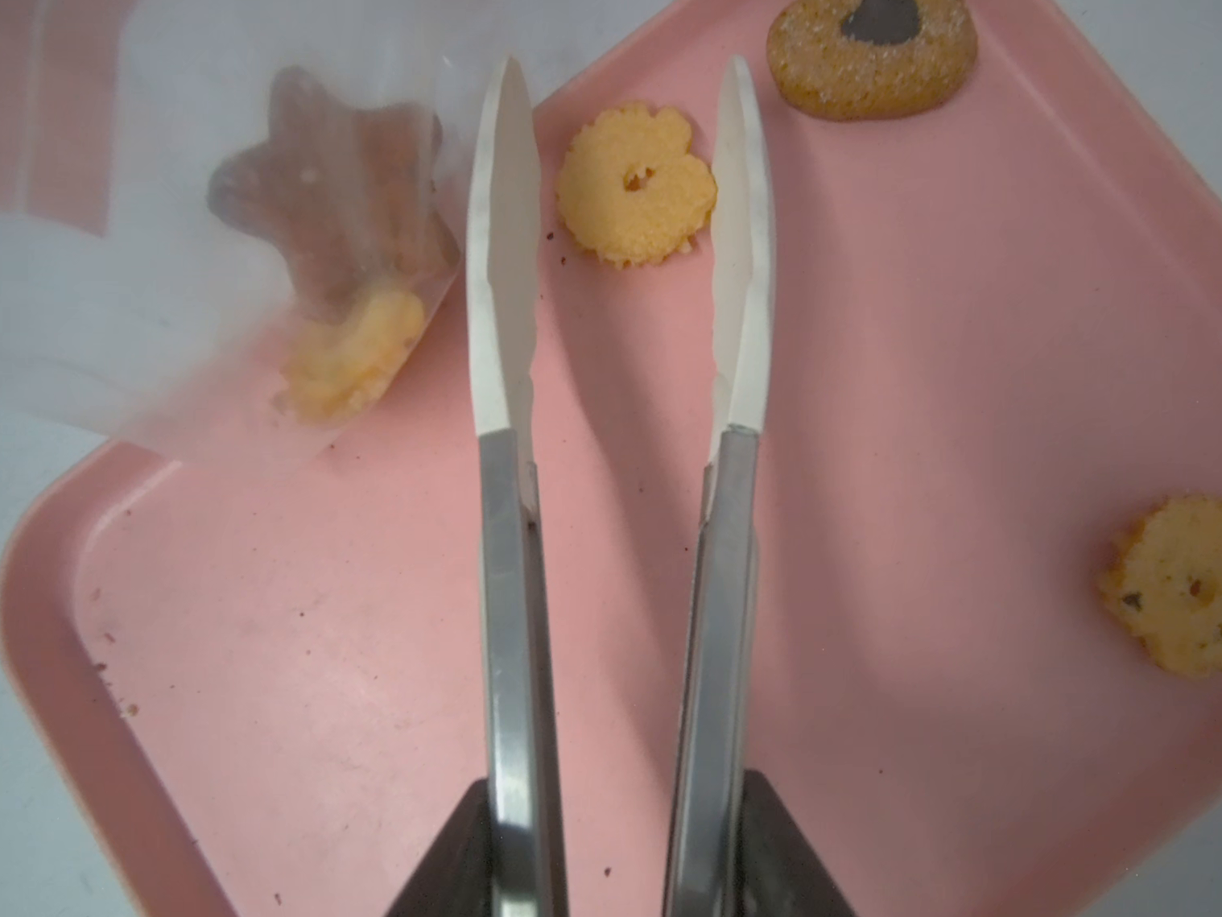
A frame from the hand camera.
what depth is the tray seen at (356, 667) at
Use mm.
146 millimetres.
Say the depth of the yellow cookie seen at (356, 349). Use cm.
14.1 centimetres.
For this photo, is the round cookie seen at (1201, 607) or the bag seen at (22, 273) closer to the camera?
The round cookie.
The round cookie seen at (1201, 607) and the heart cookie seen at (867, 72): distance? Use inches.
6.1 inches.
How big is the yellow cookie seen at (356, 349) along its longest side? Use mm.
44 millimetres.
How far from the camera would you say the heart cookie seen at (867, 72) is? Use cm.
15.1 centimetres.
